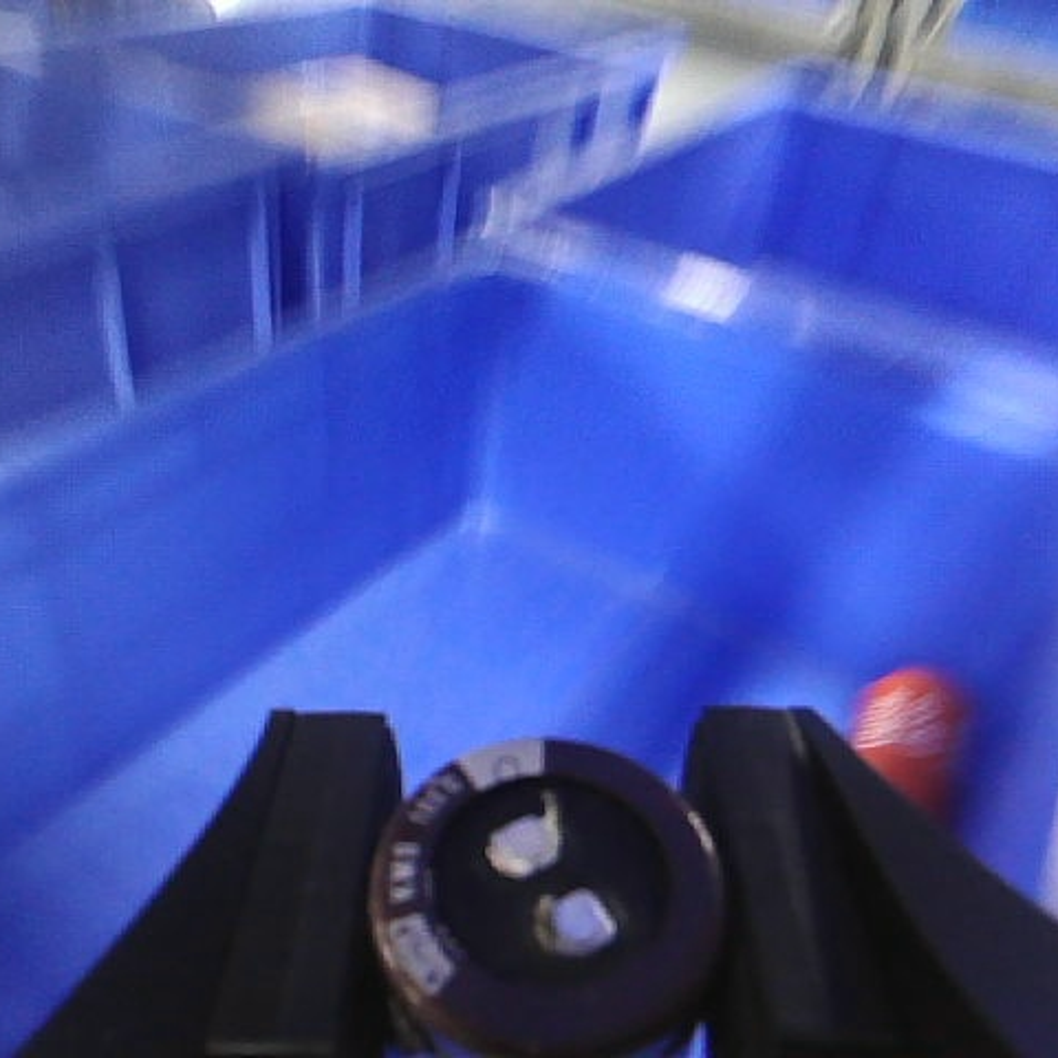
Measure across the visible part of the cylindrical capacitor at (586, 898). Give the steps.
Real size ~ 2.7 cm
Opposite edges: (371, 898), (721, 898)
Size in pixels = 721 - 371 = 350 px
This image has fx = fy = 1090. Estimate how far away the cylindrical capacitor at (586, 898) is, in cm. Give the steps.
Depth = focal length * real size / size in pixels = 1090 * 2.7 / 350 = 8.4 cm
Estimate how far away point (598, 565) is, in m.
0.544
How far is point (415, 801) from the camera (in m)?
0.093
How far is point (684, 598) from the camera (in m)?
0.534
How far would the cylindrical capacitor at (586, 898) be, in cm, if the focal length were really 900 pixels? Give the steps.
Depth = focal length * real size / size in pixels = 900 * 2.7 / 350 = 6.9 cm
